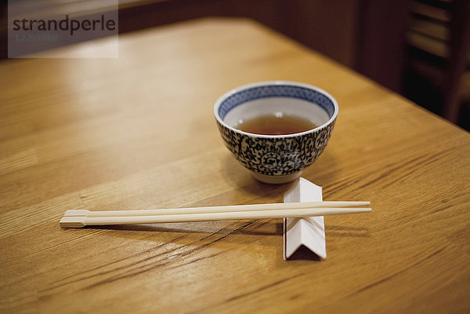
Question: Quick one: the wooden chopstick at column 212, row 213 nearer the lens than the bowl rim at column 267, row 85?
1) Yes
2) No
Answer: 1) Yes

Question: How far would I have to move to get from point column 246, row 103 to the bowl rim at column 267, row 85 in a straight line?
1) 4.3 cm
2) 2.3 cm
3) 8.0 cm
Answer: 2) 2.3 cm

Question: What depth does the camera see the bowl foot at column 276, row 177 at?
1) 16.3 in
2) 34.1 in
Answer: 1) 16.3 in

